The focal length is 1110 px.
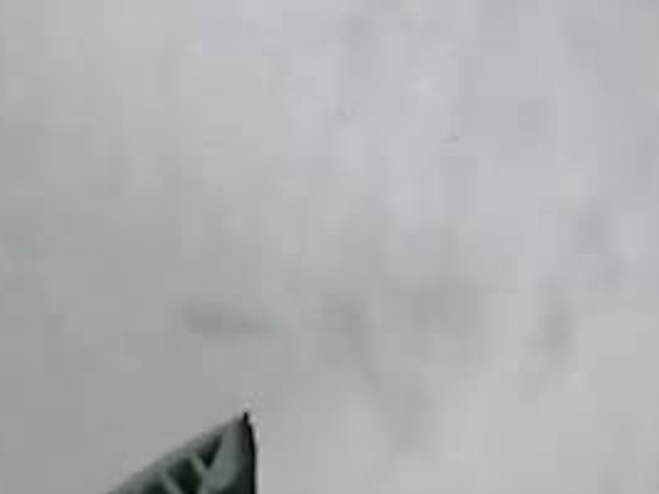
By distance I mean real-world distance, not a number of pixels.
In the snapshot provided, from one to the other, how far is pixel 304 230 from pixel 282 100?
20mm

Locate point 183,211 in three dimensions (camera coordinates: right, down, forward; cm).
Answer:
(-2.2, -0.5, 16.6)

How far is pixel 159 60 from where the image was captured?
0.169 metres

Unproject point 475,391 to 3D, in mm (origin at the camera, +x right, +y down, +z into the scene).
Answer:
(21, 21, 160)

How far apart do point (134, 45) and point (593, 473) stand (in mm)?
92

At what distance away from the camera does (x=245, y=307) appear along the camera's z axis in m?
0.164

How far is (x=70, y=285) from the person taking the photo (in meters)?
0.167

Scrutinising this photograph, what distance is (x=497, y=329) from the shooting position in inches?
6.31

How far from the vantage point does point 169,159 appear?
0.167 m

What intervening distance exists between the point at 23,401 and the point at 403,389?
2.22 inches

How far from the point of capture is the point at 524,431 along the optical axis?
0.521 ft

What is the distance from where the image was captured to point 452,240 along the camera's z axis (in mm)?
162

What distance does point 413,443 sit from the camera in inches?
6.32

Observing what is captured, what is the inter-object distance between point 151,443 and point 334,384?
0.092ft

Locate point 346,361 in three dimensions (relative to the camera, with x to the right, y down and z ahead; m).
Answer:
(0.003, 0.017, 0.162)

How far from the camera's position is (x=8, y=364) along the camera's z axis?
16.6 cm

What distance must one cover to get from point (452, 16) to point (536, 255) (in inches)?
1.47
